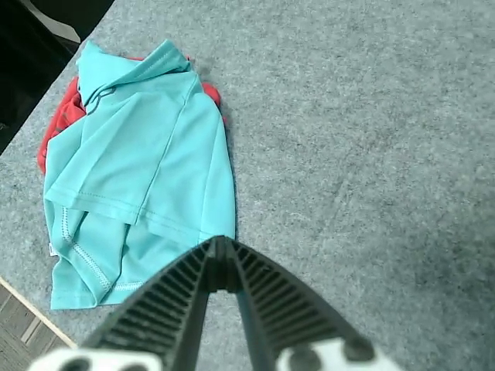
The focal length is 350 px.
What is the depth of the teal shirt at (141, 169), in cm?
32.2
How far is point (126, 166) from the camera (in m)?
0.32
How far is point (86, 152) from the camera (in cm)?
31.4
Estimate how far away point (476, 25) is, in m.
0.33
